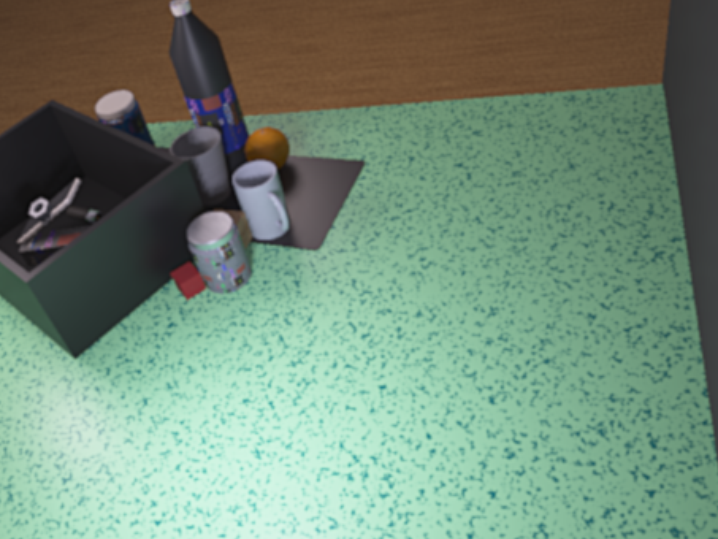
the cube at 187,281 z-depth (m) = 1.20
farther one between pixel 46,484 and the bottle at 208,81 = bottle at 208,81
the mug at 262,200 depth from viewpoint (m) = 1.23
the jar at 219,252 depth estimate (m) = 1.15
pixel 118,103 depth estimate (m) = 1.40
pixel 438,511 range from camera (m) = 0.91
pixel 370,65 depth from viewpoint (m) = 2.87
